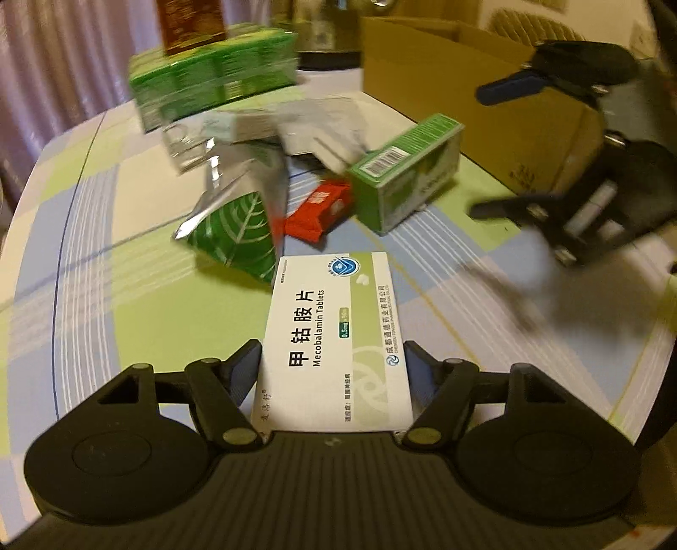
**How far back from the lens is the spot at (397, 28)?
[1] 14.4 cm
[2] 30.5 cm**
2

**I want to know how far the spot at (540, 356) is from the camera.
[1] 18.2 cm
[2] 11.2 cm**
1

**What is the range offset of the spot at (438, 31) behind the spot at (312, 114)?
[1] 3.3 cm
[2] 9.1 cm
[3] 5.5 cm**
2

**Q: distance between the spot at (484, 418) and the spot at (397, 28)?
[1] 19.9 cm
[2] 41.9 cm
[3] 9.4 cm**
2

